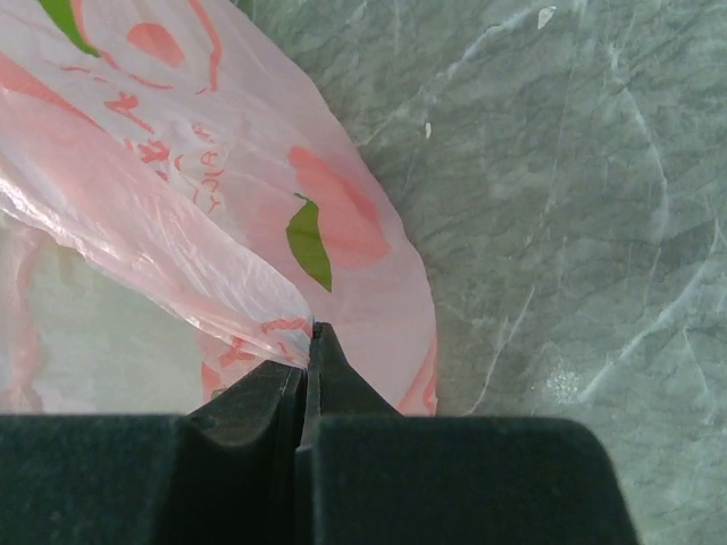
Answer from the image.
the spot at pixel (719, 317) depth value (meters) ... 0.204
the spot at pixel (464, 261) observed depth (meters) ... 0.268
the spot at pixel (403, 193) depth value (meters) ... 0.284
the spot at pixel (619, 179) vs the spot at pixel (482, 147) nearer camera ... spot at pixel (619, 179)
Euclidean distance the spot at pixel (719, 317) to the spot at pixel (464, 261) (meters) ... 0.111
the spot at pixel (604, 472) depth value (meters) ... 0.032
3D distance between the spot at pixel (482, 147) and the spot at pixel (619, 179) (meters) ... 0.065
